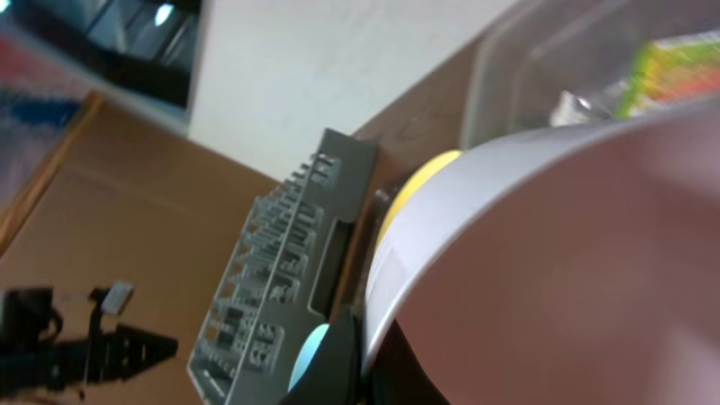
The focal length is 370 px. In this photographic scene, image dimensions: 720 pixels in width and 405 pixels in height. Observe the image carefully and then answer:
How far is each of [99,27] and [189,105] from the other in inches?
9.48

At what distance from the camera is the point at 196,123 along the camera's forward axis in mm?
1016

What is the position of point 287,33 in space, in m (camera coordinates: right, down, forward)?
(-0.117, -0.283, 0.614)

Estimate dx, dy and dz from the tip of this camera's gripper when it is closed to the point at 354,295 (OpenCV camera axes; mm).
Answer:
(-2, 92, 395)

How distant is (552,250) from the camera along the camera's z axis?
0.128 meters

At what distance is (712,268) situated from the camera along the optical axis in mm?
113

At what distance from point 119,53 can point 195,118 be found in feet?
0.724

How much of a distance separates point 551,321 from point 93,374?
53.1 cm

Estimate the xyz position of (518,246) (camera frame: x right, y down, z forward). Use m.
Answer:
(0.057, 0.016, 0.128)

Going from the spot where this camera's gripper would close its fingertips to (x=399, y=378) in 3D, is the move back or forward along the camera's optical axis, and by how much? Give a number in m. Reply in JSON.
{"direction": "back", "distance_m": 0.036}

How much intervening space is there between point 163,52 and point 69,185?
42.3 centimetres

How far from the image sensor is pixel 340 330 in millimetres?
76

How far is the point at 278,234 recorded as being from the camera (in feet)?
2.474

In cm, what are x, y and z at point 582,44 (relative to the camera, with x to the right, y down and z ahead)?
(14.8, -10.3, 23.8)

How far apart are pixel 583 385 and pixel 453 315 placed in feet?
0.180

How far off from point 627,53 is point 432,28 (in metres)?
0.333

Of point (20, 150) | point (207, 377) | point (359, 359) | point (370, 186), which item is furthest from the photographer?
point (20, 150)

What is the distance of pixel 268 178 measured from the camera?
118.8 centimetres

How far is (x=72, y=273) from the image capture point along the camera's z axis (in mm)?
881

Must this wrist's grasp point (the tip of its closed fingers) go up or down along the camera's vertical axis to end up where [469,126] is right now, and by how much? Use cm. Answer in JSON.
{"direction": "up", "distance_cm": 8.2}

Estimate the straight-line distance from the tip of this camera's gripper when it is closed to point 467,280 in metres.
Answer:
0.052

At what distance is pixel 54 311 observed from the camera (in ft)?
1.503

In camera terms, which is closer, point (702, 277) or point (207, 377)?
point (702, 277)

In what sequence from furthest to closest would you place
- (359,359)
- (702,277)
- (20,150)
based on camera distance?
(20,150), (702,277), (359,359)

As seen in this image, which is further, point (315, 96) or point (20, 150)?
point (20, 150)

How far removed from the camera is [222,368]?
0.758 meters

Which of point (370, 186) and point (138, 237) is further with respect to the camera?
point (138, 237)
